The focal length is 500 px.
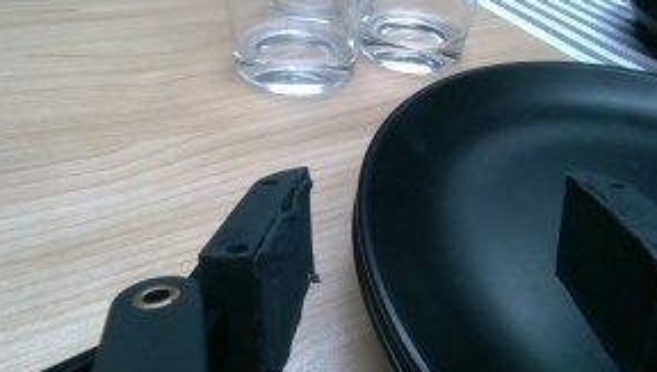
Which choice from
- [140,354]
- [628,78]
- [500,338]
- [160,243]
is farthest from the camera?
[628,78]

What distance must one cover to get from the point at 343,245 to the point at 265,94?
0.11 meters

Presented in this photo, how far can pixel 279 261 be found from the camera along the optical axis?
0.08 metres

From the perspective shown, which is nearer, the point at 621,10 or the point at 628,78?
the point at 628,78

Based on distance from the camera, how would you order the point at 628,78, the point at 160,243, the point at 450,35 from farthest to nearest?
the point at 450,35 → the point at 628,78 → the point at 160,243

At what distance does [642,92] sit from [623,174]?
4.8 centimetres

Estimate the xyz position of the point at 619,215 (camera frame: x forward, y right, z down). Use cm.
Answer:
(7.5, 4.7, 0.5)

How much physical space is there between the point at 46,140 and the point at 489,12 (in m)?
0.30

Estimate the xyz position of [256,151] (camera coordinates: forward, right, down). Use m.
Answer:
(0.215, -0.030, -0.015)

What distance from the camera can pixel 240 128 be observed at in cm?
22.7

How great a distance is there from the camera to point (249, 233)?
0.254 ft

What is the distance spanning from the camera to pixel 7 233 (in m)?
0.17

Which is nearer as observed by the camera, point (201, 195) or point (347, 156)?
point (201, 195)

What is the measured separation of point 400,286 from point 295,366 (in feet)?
0.14

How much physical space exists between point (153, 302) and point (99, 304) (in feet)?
0.31

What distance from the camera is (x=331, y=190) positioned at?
0.20 metres

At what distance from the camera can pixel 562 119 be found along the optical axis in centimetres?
20.5

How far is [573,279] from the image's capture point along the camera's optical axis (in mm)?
88

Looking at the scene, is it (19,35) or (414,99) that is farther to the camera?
(19,35)

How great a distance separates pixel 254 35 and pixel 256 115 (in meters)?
0.04

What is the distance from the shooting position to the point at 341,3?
22.8 cm

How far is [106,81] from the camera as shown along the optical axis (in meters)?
0.25

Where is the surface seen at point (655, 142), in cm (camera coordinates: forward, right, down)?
(19.8, 14.2, -1.9)
